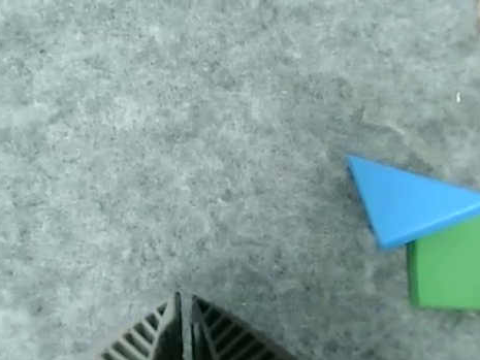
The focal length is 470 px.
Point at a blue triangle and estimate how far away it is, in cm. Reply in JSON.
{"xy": [415, 201], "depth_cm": 13.6}
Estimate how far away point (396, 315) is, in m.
0.141
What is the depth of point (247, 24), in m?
0.164
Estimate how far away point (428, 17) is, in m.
0.164
